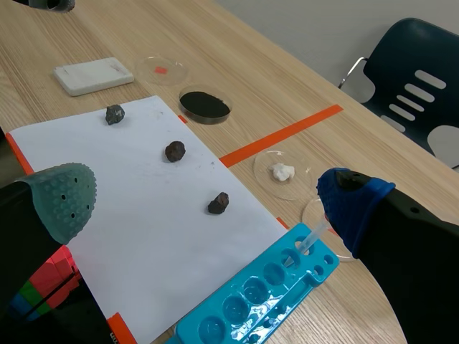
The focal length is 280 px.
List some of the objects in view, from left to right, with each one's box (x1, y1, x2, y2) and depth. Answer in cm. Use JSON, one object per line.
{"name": "white paper sheet", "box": [11, 97, 285, 344], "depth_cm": 31.8}
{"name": "dark rock", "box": [105, 105, 125, 125], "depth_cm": 38.5}
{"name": "clear petri dish", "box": [136, 55, 188, 85], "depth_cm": 50.8}
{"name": "dark rock", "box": [165, 141, 186, 162], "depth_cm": 36.8}
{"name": "clear petri dish", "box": [179, 85, 233, 124], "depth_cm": 47.2}
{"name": "black powder", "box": [180, 91, 230, 118], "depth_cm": 47.1}
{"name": "dark rock", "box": [207, 192, 229, 214], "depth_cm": 33.2}
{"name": "clear petri dish", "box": [253, 150, 313, 201], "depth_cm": 40.8}
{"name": "white cotton ball", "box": [270, 163, 295, 181], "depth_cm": 40.0}
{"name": "clear petri dish", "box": [302, 198, 356, 262], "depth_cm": 38.2}
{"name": "dark blue chair", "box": [339, 19, 459, 154], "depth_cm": 97.1}

